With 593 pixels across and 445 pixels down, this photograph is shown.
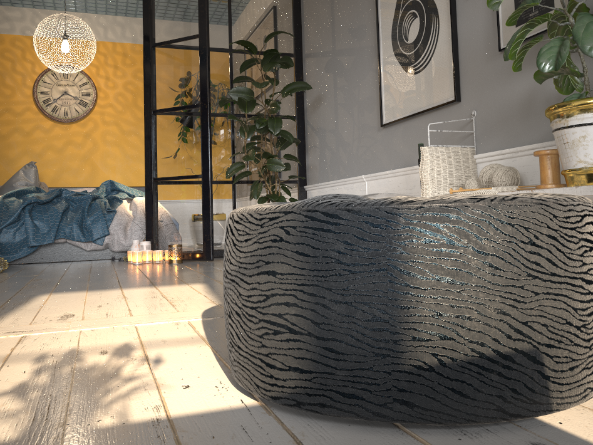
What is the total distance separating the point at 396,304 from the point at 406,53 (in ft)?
9.04

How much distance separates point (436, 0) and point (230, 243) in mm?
2452

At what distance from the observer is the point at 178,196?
4.38 metres

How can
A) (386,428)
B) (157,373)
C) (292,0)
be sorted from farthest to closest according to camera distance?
(292,0) → (157,373) → (386,428)

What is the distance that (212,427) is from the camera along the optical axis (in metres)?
0.87

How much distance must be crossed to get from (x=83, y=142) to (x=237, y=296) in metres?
6.46

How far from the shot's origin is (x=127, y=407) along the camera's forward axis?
0.97 m

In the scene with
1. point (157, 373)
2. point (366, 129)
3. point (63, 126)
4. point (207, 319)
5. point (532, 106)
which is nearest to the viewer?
point (157, 373)

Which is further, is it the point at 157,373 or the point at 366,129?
the point at 366,129

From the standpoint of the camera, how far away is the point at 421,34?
3089 millimetres

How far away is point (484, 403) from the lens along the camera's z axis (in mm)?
796

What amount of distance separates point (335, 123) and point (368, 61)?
674mm

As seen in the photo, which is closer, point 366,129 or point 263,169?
point 366,129

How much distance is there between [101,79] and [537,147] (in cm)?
593

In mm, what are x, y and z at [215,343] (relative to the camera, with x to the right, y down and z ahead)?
(-210, 310, 1457)

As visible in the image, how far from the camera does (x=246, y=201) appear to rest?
4786mm

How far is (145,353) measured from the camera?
4.48 ft

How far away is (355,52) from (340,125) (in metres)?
0.57

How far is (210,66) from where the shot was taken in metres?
4.68

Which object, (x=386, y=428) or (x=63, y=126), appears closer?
(x=386, y=428)

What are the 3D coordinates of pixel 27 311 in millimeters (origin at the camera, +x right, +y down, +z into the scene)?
(-1004, 329, 2092)

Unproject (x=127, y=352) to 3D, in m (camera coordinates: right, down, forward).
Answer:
(-0.41, 0.32, 1.38)

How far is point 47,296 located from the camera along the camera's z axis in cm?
249
